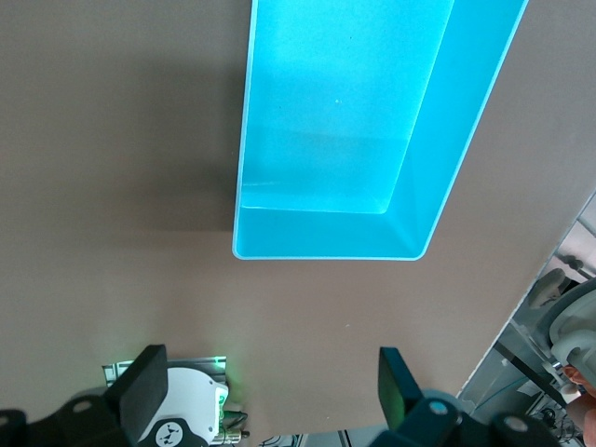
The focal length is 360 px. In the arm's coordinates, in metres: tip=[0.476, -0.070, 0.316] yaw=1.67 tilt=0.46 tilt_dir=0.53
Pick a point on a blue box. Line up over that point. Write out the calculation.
Blue box: at (367, 92)
Where the gripper would land: (239, 174)
Gap right in the picture ≈ 0.164 m
Gap up in the picture ≈ 0.052 m
Picture right, in the arm's axes = (cos(yaw), sin(yaw)) = (cos(1.67), sin(1.67)) = (-0.099, 0.995)
Picture up, in the arm's axes = (-sin(yaw), cos(yaw)) = (-0.995, -0.099)
Move = gap right * picture right + gap up * picture up = 0.164 * (-0.099, 0.995) + 0.052 * (-0.995, -0.099) = (-0.068, 0.158) m
Goal = tip + move = (0.476, -0.070) + (-0.068, 0.158) = (0.408, 0.088) m
Distance to move = sqrt((-0.068)^2 + 0.158^2) = 0.172 m
Already lined up (within 0.02 m)? 0.172 >= 0.02, so no
